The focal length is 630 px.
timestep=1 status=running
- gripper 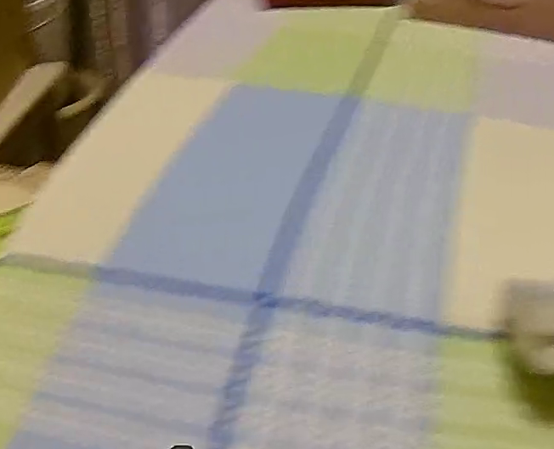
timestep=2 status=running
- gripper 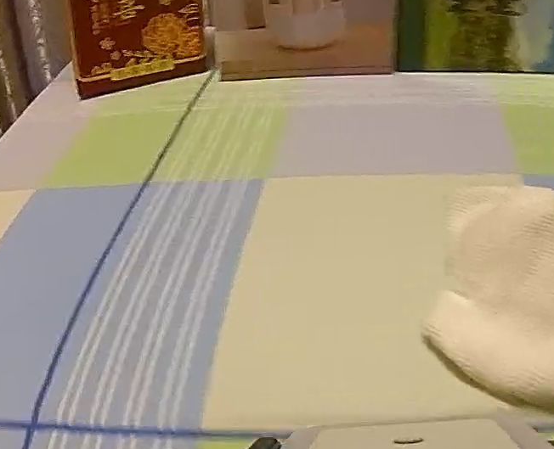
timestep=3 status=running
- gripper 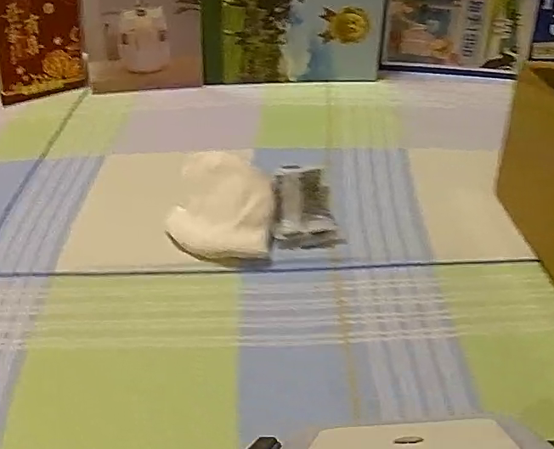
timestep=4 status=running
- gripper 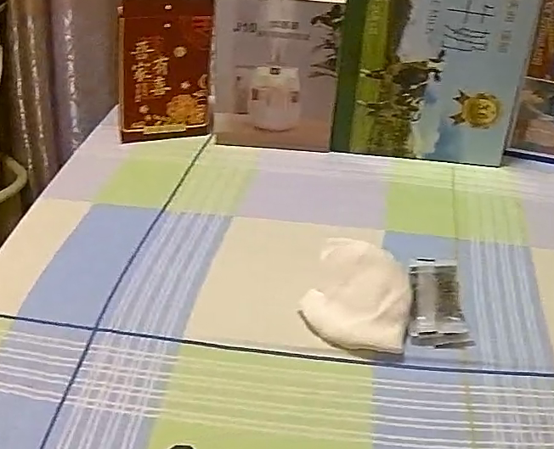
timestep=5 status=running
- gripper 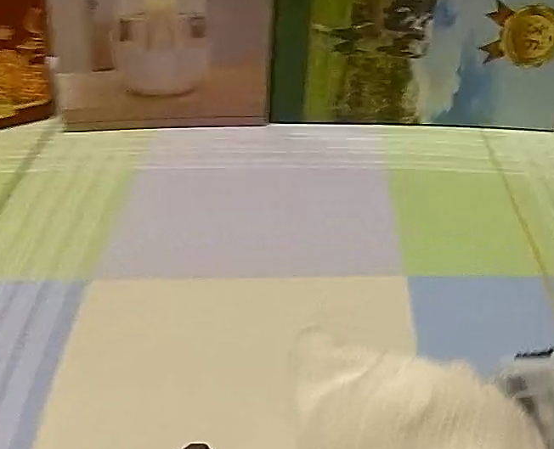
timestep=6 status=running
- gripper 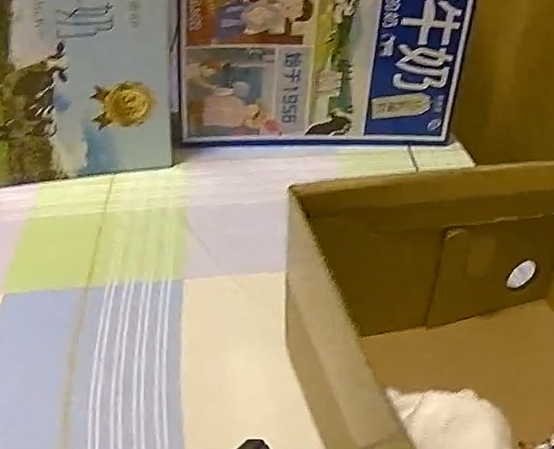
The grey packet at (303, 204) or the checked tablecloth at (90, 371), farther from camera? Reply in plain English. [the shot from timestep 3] The grey packet is further away.
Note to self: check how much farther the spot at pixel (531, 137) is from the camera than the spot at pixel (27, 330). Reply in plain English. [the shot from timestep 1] Just about 0.103 meters.
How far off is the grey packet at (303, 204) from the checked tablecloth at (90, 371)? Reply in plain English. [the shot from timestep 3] ~0.203 meters
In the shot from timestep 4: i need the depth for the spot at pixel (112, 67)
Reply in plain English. The depth is 1.670 meters.
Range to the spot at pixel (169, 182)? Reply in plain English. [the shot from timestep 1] Somewhere near 0.314 meters.
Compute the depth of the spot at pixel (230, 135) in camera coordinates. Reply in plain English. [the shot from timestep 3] Somewhere near 0.629 meters.
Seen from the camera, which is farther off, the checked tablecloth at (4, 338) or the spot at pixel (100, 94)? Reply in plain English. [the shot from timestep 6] The spot at pixel (100, 94) lies farther out.
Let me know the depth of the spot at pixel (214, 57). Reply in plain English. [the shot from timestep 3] Its depth is about 0.702 meters.
